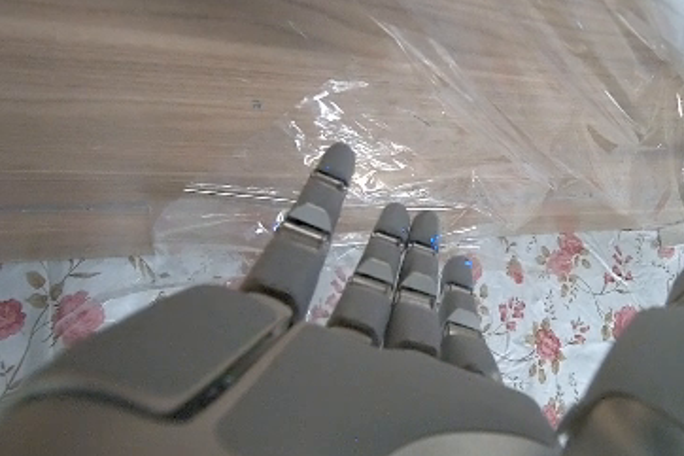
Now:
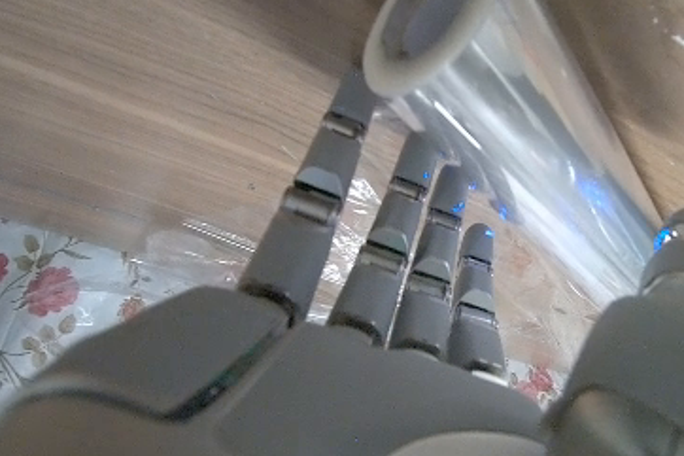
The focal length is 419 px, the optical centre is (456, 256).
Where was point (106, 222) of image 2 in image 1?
[103, 224]
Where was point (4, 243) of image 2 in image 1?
[9, 288]
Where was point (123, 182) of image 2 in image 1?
[109, 159]
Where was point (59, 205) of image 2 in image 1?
[47, 221]
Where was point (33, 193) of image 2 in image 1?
[15, 217]
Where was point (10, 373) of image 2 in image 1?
hidden
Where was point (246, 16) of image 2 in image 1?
out of view
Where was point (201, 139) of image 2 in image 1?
[185, 52]
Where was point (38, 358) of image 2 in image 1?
hidden
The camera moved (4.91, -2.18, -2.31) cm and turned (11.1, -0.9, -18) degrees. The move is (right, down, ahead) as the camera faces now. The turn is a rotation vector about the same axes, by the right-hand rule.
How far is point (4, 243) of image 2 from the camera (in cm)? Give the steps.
In image 1: (9, 288)
Lens distortion: small
Corrected for the turn = (9, 288) rotated by (-11.1, 0.9, 18) degrees = (22, 230)
Shift in x = 22 - 4 = 18 px
Pixels from centre = 22 - 456 = -434 px
Depth = (focal length × move right - pixels from centre × move ahead) / shift = (419 × 4.91 - (-434) × (-2.31)) / 18 = (2057.29 - 1002.54) / 18 = 1054.75 / 18 = 58.6 cm
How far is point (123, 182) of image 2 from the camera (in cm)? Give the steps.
In image 1: (109, 159)
Lens distortion: small, but non-square pixels can throw off triangulation
Estimated depth ≈ 33.4 cm
